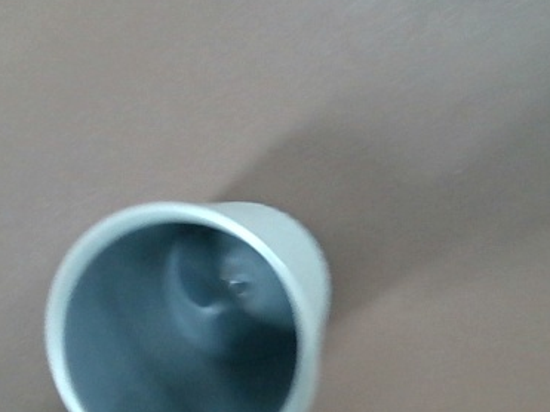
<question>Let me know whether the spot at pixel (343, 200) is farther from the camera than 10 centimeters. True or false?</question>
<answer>True</answer>
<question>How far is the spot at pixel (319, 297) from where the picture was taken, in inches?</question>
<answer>Roughly 8.4 inches from the viewpoint.</answer>
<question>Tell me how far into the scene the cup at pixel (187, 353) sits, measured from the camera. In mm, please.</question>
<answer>I'd say 224 millimeters.</answer>
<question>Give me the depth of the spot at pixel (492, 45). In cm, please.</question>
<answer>Estimated at 24.0 centimeters.</answer>
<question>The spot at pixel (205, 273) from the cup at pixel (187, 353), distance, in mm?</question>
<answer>It's about 34 millimeters.</answer>
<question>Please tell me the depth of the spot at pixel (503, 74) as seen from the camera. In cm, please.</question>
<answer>Approximately 24.1 centimeters.</answer>
